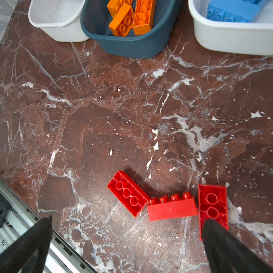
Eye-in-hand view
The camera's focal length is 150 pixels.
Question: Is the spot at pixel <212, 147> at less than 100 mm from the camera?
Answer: no

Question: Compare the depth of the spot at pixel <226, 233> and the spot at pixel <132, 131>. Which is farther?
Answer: the spot at pixel <132, 131>

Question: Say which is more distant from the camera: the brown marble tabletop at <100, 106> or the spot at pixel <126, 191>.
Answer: the brown marble tabletop at <100, 106>

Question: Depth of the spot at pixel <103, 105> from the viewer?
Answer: approx. 304 mm

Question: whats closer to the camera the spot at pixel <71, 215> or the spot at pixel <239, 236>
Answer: the spot at pixel <239, 236>

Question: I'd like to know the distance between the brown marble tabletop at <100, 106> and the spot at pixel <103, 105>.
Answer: approx. 5 mm

